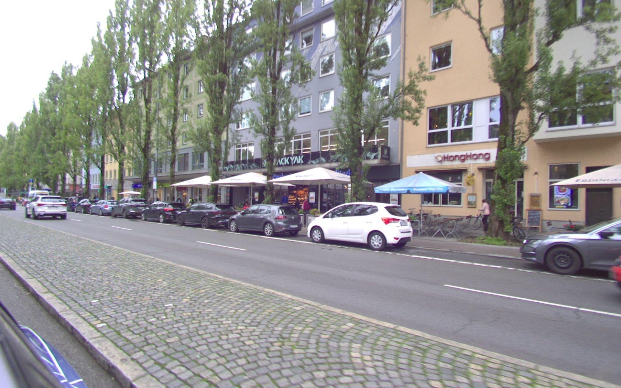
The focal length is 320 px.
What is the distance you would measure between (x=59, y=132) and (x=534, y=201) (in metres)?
70.6

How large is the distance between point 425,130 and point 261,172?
15728 mm

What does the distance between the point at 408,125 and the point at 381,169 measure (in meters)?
3.38

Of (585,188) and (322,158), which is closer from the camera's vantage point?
(585,188)

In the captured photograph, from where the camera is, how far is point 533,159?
1684 cm

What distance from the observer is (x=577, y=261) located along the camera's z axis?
7410 mm

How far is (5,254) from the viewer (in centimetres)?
738

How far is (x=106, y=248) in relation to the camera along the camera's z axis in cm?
858

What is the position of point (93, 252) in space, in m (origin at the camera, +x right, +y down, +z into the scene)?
(-5.20, 1.42, 7.89)

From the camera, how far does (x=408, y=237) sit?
10788mm

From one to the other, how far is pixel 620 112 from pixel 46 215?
1245 inches

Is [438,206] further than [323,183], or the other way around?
[323,183]

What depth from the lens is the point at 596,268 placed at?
316 inches

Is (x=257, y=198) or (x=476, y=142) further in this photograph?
(x=257, y=198)

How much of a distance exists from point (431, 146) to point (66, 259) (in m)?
19.3

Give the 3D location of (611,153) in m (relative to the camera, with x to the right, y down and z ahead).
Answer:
(14.08, -1.78, 14.87)

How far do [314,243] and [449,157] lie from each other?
1195 centimetres

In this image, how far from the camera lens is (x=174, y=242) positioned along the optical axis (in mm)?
11222

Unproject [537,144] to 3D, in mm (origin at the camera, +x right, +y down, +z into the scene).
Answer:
(12006, -2467, 16755)

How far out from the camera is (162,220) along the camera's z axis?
69.4 feet

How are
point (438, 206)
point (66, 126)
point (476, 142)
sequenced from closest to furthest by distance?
point (476, 142), point (438, 206), point (66, 126)

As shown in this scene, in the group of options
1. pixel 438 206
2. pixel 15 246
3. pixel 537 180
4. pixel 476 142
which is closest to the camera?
pixel 15 246

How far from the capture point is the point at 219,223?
57.0ft
